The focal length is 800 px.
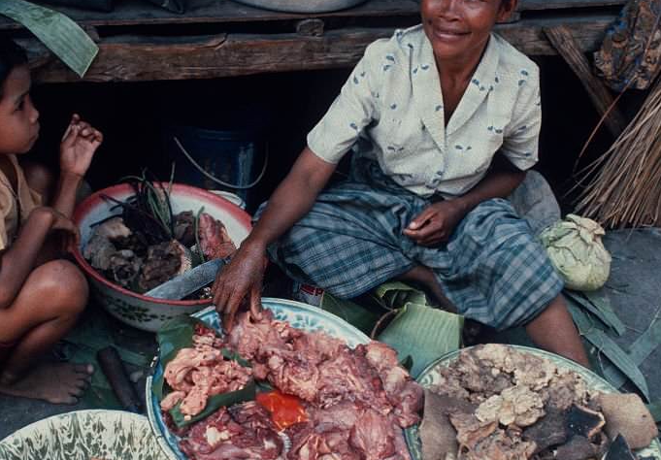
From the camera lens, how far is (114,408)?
108 inches

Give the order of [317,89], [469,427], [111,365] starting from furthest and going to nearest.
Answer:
1. [317,89]
2. [111,365]
3. [469,427]

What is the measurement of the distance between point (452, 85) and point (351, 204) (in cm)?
58

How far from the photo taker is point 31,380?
2.73 m

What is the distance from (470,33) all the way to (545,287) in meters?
0.93

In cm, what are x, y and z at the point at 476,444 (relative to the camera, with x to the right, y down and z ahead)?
(43, 63, 234)

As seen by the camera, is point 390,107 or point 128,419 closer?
point 128,419

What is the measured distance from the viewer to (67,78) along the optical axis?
9.60 ft

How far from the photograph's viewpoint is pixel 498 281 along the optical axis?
2.95 meters

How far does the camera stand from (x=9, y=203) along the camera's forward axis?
2492 millimetres

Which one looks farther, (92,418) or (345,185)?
(345,185)

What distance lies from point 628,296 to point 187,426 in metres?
2.25

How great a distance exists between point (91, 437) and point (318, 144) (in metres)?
1.25

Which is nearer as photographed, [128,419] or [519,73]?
[128,419]

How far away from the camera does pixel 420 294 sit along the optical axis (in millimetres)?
3075

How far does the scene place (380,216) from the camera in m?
3.09

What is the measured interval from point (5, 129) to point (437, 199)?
1604mm

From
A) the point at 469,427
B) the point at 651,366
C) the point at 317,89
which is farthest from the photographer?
the point at 317,89

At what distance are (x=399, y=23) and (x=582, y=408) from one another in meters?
1.77

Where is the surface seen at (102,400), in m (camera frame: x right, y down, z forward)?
(-0.81, 0.60, 2.76)

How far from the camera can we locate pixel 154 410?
228cm

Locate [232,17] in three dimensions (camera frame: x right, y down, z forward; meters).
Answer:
(-0.37, -0.80, 3.02)

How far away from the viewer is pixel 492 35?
2.96 meters
